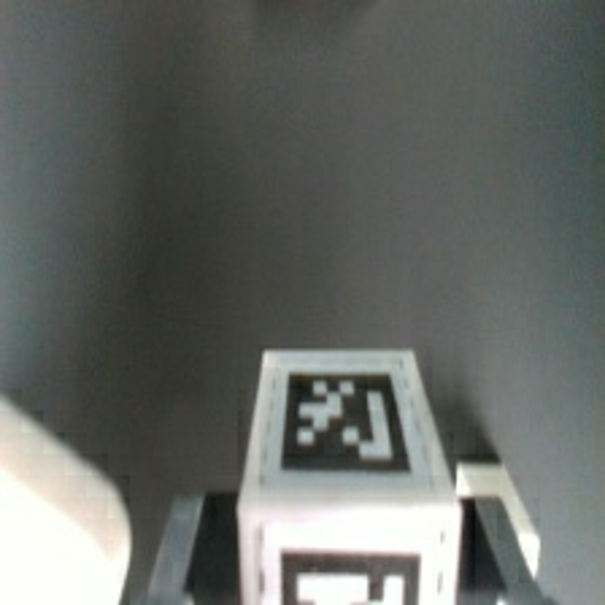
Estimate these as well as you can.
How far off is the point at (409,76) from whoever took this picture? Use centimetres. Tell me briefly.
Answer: Relative to the camera, the point at (409,76) sits at a depth of 16.2 cm.
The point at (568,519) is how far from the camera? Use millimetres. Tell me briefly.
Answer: In camera coordinates, the point at (568,519) has a depth of 193 mm.
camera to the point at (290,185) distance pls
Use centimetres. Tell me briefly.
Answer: The distance between the lens and the point at (290,185) is 16.8 cm.
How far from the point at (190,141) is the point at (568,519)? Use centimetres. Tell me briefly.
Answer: The point at (568,519) and the point at (190,141) sit about 18.8 cm from each other.
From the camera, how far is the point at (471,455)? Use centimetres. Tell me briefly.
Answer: The point at (471,455) sits 18.7 cm from the camera.
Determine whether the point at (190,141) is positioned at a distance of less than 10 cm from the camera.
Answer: no
